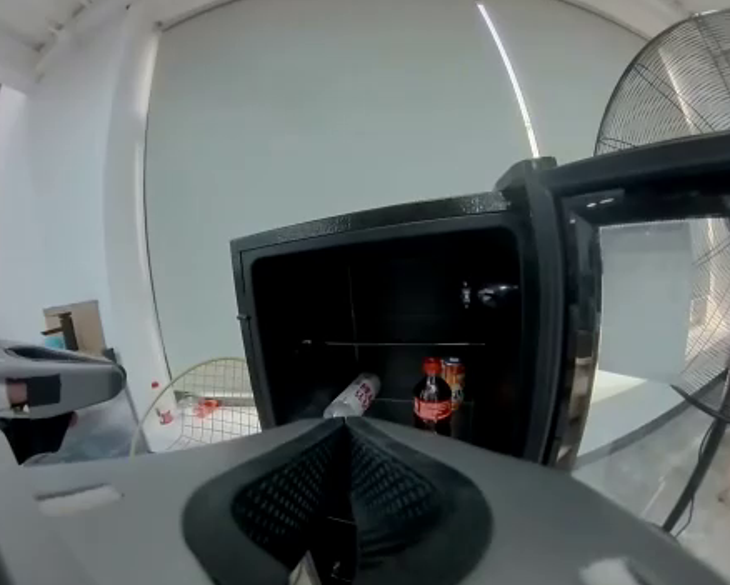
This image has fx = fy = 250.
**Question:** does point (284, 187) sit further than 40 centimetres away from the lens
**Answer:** Yep.

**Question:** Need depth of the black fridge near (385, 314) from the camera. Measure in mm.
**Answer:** 594 millimetres.

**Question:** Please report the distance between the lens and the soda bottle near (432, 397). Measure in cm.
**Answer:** 39 centimetres.

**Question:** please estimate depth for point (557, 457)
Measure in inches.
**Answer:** 7 inches.

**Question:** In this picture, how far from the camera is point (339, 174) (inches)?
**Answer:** 36 inches.

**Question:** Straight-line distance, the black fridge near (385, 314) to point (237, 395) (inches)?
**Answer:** 34 inches.

